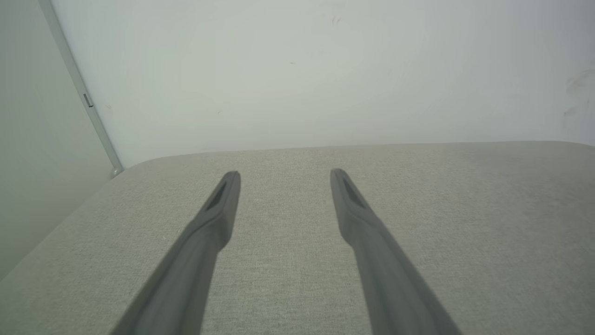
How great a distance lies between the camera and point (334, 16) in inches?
20.60

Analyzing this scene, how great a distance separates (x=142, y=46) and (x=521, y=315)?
31.56 inches

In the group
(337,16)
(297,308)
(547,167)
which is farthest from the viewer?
(337,16)

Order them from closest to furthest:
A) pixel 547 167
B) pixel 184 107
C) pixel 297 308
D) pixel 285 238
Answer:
pixel 297 308
pixel 285 238
pixel 547 167
pixel 184 107

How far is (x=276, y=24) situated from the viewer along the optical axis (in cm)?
53.2

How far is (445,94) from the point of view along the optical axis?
614mm

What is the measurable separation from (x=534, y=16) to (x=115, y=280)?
3.178 ft

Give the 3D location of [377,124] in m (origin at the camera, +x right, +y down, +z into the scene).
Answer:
(0.231, -0.103, 0.651)

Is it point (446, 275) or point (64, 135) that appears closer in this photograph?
point (446, 275)

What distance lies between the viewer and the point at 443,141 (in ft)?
2.23

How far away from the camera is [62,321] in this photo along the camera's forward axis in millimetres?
194

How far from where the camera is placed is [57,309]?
20.5 centimetres

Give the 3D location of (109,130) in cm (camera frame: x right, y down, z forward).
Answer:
(-55.3, -9.0, 65.4)

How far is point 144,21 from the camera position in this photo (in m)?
0.52

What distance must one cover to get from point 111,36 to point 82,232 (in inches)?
19.26

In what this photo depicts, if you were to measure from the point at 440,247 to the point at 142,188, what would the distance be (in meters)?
0.45

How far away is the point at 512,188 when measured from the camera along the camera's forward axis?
33.0 cm

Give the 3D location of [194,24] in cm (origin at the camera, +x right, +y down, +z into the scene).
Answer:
(-24.0, -32.1, 52.7)

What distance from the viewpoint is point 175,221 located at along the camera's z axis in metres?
0.30

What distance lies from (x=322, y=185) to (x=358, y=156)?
13.2 cm

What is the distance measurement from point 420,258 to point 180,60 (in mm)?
643

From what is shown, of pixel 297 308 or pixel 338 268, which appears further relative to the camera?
pixel 338 268

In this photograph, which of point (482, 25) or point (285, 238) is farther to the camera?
point (482, 25)
